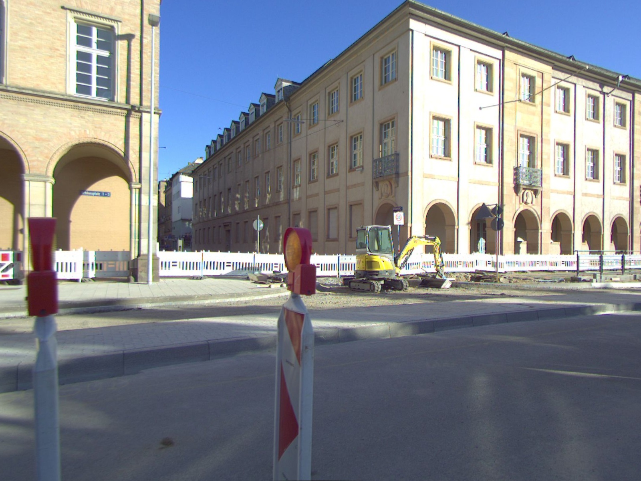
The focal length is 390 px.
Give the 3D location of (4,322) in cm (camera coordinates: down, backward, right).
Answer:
(158, -792, -635)

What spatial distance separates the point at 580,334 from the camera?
262 inches

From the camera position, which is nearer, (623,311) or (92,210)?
(623,311)

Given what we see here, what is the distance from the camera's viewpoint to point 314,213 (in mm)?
29069

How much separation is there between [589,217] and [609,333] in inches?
1032

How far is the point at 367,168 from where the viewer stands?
2308 centimetres

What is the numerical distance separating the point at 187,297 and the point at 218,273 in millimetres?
6244

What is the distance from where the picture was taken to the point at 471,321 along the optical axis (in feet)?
24.7

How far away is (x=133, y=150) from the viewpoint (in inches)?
549

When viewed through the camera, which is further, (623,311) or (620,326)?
(623,311)

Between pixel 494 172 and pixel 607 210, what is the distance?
1199 cm

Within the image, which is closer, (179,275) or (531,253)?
(179,275)

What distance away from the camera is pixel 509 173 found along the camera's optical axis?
2376 centimetres

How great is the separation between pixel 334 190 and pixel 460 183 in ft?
26.7

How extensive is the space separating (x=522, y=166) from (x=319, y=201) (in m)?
13.1

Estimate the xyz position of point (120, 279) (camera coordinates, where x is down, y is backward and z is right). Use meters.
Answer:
(1.32, -13.91, -7.05)

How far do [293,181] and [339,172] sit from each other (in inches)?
299

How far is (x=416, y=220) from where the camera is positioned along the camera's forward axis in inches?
808

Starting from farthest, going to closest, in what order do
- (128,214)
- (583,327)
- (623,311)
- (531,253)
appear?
(531,253) > (128,214) > (623,311) > (583,327)

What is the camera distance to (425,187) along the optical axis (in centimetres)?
2085

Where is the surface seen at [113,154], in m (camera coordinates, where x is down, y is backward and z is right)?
(-3.39, -16.24, -8.52)

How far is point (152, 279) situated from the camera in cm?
1375

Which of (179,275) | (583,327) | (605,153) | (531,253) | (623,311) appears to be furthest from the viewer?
(605,153)
